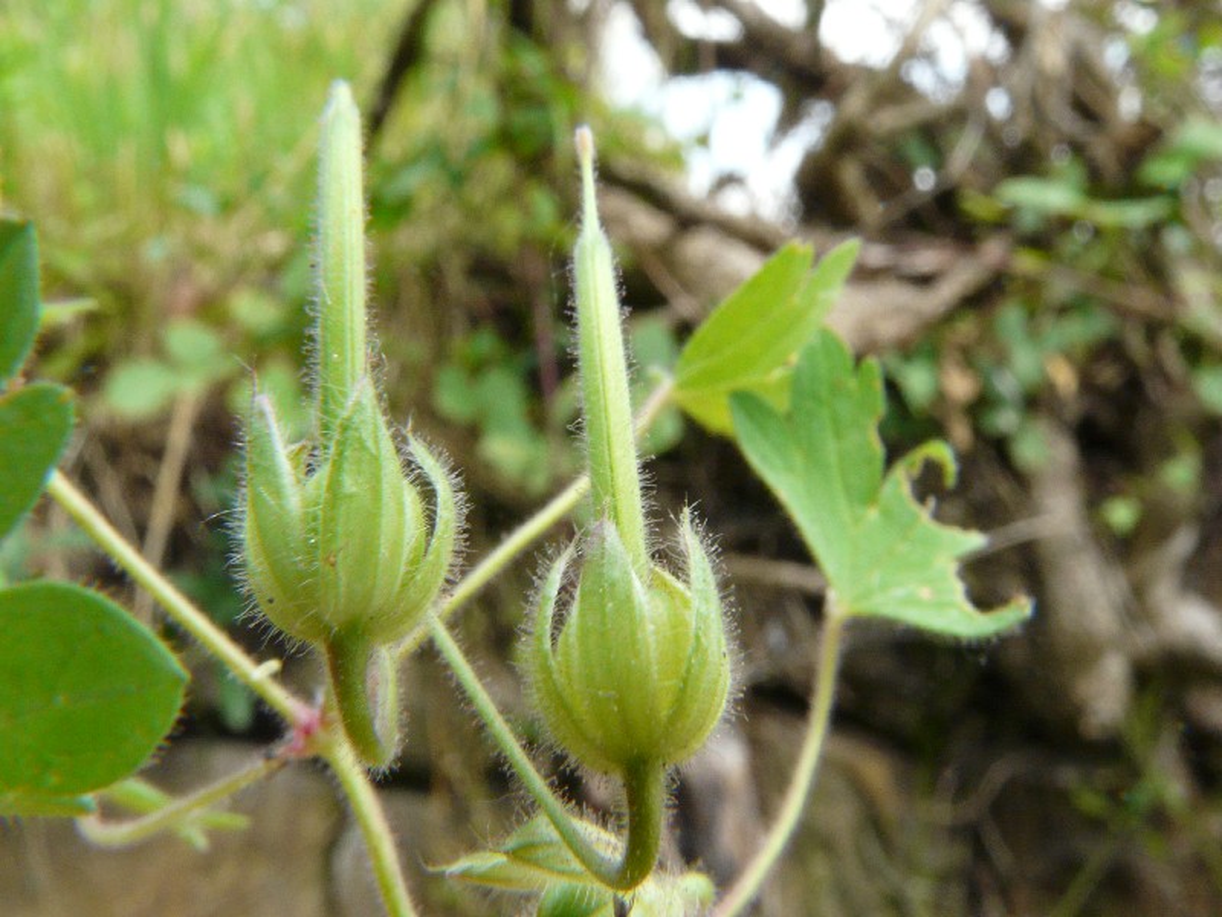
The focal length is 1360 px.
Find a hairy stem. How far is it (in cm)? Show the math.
Pixel: (524, 763)
Edges: (429, 625), (613, 885)
Size in pixels = √((613 - 429)² + (885 - 625)²) = 319 px
Physical size ≈ 1.0 cm
Depth = focal length × physical size / size in pixels = 1360 × 1.0 / 319 = 4.3 cm
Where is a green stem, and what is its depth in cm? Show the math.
Pixel: (530, 528)
Edges: (399, 656), (674, 384)
Size in pixels = √((674 - 399)² + (656 - 384)²) = 387 px
Physical size ≈ 1.7 cm
Depth = focal length × physical size / size in pixels = 1360 × 1.7 / 387 = 6.0 cm
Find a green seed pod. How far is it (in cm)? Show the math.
Pixel: (352, 486)
Edges: (333, 87), (370, 761)
Size in pixels = √((370 - 333)² + (761 - 87)²) = 675 px
Physical size ≈ 2.1 cm
Depth = focal length × physical size / size in pixels = 1360 × 2.1 / 675 = 4.2 cm
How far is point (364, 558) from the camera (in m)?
0.042
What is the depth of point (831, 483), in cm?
7.4
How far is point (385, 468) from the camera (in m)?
0.042
